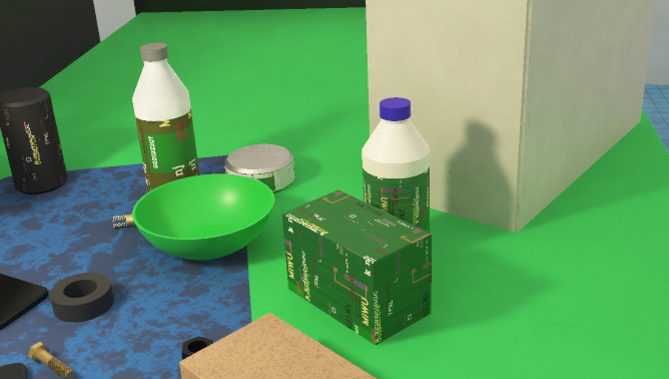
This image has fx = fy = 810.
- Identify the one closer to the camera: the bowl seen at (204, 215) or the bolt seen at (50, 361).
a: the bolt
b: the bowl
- a
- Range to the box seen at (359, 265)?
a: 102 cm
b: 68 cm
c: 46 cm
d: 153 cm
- b
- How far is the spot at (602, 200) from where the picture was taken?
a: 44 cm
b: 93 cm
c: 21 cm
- b
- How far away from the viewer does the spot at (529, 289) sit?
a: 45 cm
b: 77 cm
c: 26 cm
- b
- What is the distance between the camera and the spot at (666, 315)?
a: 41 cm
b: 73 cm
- b
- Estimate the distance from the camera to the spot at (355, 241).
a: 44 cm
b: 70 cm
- b
